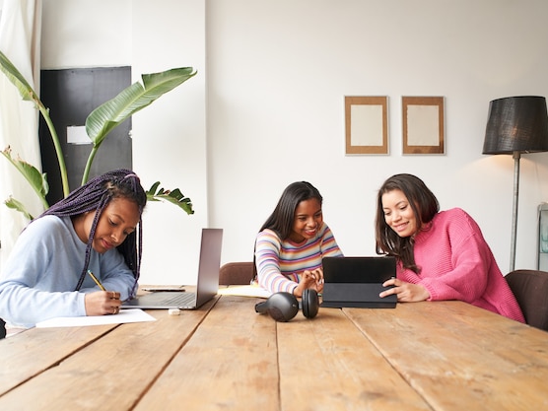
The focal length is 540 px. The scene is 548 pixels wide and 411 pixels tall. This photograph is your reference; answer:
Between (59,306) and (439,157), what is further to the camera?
(439,157)

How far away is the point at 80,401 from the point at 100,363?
21 cm

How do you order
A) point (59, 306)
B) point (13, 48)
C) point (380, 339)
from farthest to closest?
point (13, 48)
point (59, 306)
point (380, 339)

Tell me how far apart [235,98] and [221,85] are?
137 millimetres

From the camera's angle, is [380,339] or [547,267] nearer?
[380,339]

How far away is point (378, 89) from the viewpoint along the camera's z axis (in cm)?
400

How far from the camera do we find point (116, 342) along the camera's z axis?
112 cm

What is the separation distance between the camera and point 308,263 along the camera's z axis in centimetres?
240

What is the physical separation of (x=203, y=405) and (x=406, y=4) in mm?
3881

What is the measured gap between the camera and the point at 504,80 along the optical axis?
4.06 metres

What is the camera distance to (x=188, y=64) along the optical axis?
389 centimetres

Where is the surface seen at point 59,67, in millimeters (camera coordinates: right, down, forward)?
(-1590, -1024, 4046)

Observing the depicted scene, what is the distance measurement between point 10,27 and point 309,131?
2.11 metres

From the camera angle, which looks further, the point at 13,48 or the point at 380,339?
the point at 13,48

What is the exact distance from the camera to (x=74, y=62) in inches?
159

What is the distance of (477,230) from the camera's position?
202 centimetres

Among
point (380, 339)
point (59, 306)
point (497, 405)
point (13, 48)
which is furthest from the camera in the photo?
point (13, 48)

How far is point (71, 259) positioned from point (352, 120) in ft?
8.69

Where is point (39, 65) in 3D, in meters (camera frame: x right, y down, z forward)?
(-1.72, -1.03, 4.02)

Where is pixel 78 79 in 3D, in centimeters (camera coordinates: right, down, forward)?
(-146, -94, 406)

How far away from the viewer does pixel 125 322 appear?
1354 mm

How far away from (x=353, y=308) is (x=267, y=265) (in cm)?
59

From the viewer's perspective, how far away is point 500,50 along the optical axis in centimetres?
406
